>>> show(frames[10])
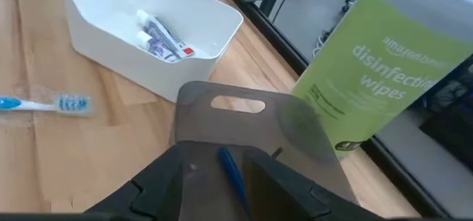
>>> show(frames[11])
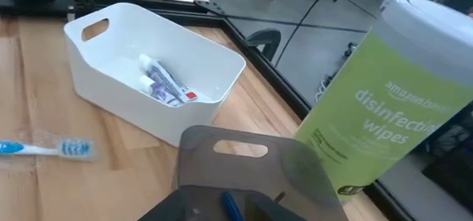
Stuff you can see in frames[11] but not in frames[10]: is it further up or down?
up
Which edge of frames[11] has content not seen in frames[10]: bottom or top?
top
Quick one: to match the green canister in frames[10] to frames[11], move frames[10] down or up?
down
